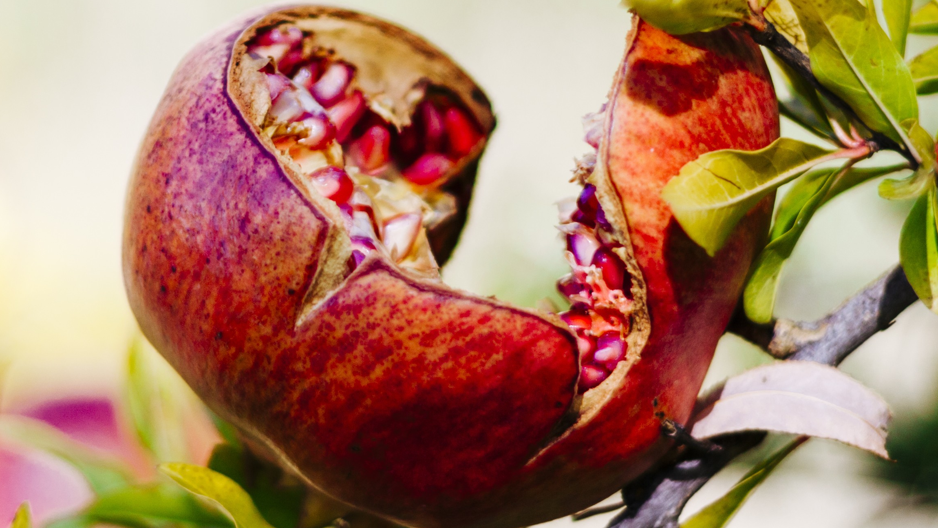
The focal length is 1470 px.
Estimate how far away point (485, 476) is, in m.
0.211
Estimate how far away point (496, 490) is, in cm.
21.3
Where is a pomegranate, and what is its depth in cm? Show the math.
Position in the image: (368, 238)
Endpoints: (129, 221), (734, 308)
Size in pixels = sqrt((734 - 129)^2 + (308 - 221)^2) = 611 px
Actual size: about 8.9 cm
Distance = focal length * actual size / size in pixels = 1470 * 8.9 / 611 = 21.4 cm
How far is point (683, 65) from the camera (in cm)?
21.5
